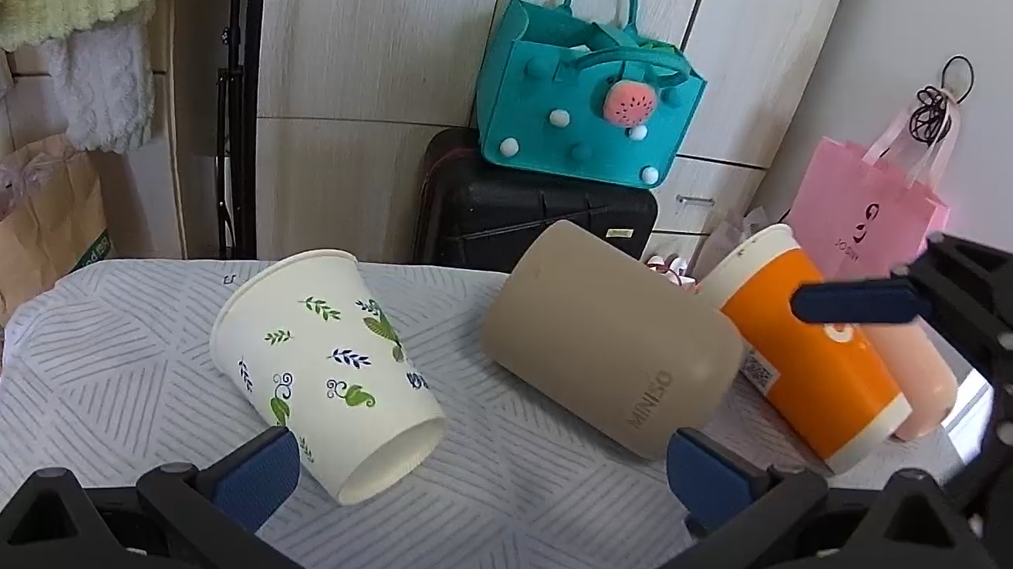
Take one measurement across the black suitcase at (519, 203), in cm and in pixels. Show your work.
Physical span ≈ 36.3 cm
Edges: (420, 193), (656, 218)
Span in the image = √((656 − 420)² + (218 − 193)²) = 237 px
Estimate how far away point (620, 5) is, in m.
0.82
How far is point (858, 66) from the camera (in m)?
0.89
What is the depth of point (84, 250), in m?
0.77
